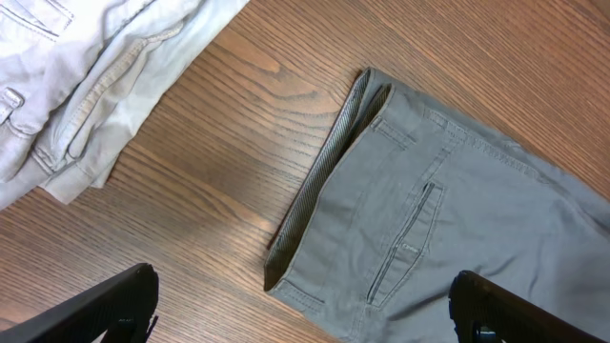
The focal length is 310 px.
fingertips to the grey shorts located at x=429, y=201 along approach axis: 20 cm.
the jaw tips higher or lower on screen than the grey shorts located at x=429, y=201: Lower.
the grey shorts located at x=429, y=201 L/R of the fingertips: Right.
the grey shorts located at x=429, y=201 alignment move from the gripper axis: Right by 13 cm; down by 10 cm.
